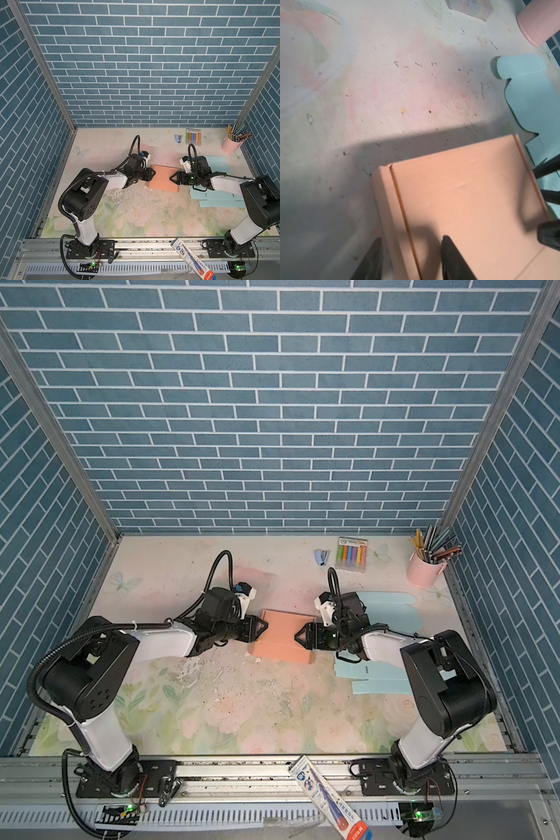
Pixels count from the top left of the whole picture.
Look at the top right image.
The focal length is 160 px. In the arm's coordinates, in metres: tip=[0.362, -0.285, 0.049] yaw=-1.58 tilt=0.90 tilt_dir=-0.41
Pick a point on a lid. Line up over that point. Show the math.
Lid: at (459, 194)
Going straight down, the gripper lands at: (409, 244)
Gap right in the picture ≈ 0.040 m
Gap up in the picture ≈ 0.028 m
Picture right, in the arm's axes = (cos(yaw), sin(yaw)) = (cos(-1.58), sin(-1.58)) = (-0.009, -1.000)
Picture up, in the arm's axes = (-sin(yaw), cos(yaw)) = (1.000, -0.009)
Move = gap right × picture right + gap up × picture up = 0.040 × (-0.009, -1.000) + 0.028 × (1.000, -0.009) = (0.028, -0.040) m
New position = tip + move = (0.362, -0.285) + (0.028, -0.040) = (0.390, -0.325) m
Distance to move = √(0.028² + (-0.040)²) = 0.049 m
Already lined up (within 0.02 m)? 0.049 ≥ 0.02, so no
